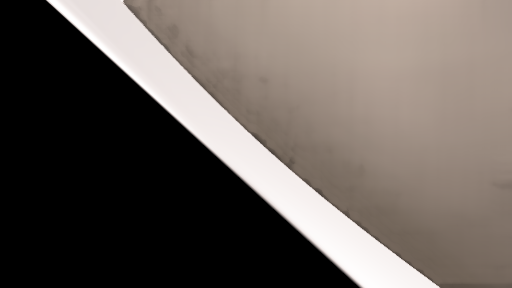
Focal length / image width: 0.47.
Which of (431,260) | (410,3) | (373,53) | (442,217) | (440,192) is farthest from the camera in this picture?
(431,260)

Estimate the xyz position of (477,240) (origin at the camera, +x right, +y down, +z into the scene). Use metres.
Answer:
(0.162, 0.071, 0.182)

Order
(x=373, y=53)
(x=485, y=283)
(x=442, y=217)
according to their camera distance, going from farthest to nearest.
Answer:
(x=485, y=283), (x=442, y=217), (x=373, y=53)

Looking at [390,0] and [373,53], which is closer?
[390,0]

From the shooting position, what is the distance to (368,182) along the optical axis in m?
0.248

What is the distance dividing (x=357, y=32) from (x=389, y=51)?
0.016 metres

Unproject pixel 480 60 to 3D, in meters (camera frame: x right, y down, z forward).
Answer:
(0.076, -0.028, 0.084)

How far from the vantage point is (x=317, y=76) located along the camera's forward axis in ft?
0.536

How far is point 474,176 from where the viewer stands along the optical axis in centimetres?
13.1

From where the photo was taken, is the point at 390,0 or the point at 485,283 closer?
the point at 390,0

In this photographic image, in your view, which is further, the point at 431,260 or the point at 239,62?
the point at 431,260

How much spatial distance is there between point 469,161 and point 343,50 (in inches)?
3.31

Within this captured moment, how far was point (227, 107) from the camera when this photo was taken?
473 mm

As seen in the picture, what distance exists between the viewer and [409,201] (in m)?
0.214

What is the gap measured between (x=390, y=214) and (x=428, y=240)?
0.040 meters

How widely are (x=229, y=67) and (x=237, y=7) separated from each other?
11.2 cm

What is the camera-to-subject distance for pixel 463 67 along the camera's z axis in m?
0.090

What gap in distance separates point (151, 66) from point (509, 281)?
295mm

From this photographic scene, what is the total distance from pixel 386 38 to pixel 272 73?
11.5 centimetres

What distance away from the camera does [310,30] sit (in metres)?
0.133

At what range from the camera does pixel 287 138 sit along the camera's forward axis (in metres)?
0.338

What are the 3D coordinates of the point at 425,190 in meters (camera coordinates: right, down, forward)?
(0.122, 0.033, 0.179)

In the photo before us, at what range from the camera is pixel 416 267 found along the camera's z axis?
0.388 meters
